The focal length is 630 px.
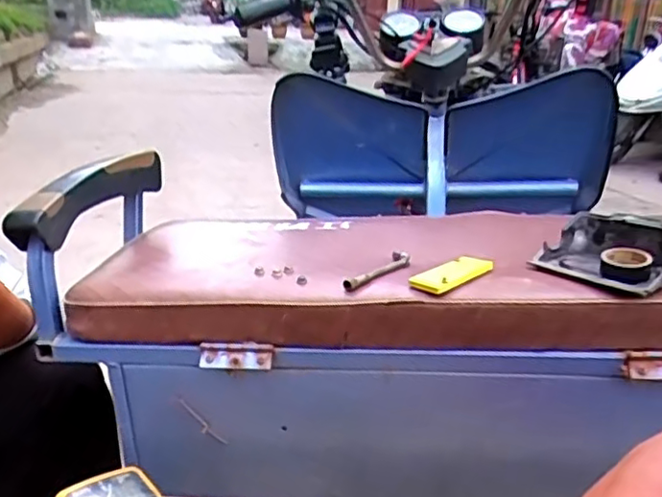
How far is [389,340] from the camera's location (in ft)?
1.981

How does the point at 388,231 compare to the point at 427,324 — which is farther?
the point at 388,231

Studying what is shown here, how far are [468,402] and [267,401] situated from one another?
0.202 metres

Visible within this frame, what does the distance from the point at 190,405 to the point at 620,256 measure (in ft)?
1.485

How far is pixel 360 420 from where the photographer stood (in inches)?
25.16

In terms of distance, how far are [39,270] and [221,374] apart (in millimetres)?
217

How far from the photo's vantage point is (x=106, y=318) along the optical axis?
636 millimetres

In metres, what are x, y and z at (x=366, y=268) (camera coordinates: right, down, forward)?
(0.040, 0.022, 0.710)

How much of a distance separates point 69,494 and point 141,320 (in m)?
0.169

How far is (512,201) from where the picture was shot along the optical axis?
125.8 centimetres

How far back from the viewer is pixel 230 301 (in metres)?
0.614

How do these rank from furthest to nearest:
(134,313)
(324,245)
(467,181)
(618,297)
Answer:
(467,181) → (324,245) → (134,313) → (618,297)

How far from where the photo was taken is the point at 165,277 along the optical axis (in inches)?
26.65

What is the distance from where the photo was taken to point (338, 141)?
3.858 ft

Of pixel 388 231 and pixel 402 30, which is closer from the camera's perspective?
pixel 388 231

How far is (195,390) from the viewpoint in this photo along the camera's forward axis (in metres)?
0.646

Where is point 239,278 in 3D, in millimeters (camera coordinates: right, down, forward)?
(-97, 32, 668)

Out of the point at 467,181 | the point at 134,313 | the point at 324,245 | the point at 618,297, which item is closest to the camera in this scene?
the point at 618,297

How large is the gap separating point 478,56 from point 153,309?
0.853 m

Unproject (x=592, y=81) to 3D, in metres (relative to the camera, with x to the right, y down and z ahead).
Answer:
(0.450, -0.288, 1.082)

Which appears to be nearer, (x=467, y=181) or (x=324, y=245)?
(x=324, y=245)

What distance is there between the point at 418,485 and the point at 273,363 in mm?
200

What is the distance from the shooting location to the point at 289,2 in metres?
1.066
